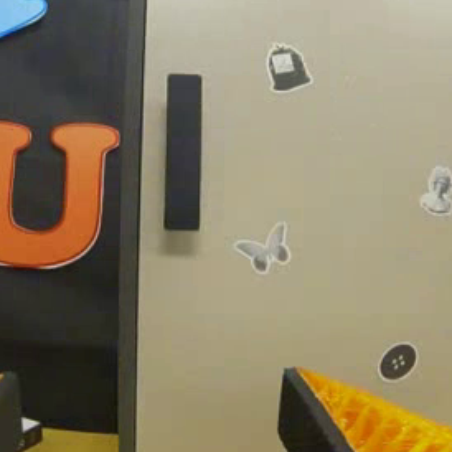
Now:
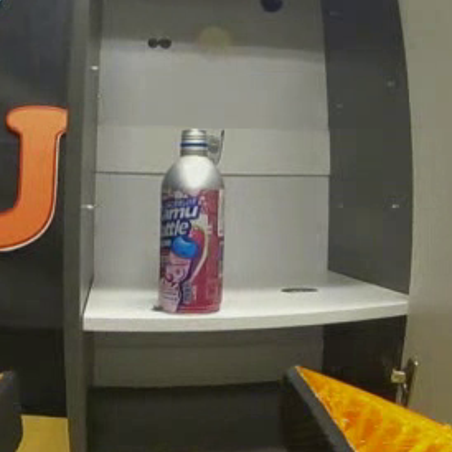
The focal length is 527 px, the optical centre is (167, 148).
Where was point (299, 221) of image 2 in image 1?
hidden
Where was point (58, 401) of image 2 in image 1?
[109, 420]
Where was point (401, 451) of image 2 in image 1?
on the gripper
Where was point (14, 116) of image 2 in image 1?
[59, 133]
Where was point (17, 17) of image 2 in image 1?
[61, 32]
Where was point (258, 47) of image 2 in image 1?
hidden
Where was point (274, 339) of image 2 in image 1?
hidden
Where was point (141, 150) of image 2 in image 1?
hidden
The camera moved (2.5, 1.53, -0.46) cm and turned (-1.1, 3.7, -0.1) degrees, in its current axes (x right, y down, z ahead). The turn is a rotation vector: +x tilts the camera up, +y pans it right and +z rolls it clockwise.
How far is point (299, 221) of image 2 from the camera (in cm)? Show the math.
Match in image 1: hidden, so can't triangulate
Depth ~ 73.1 cm
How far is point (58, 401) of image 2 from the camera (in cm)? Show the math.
Match in image 1: (109, 420)
Lens distortion: too large to triangulate
Depth ~ 81.4 cm
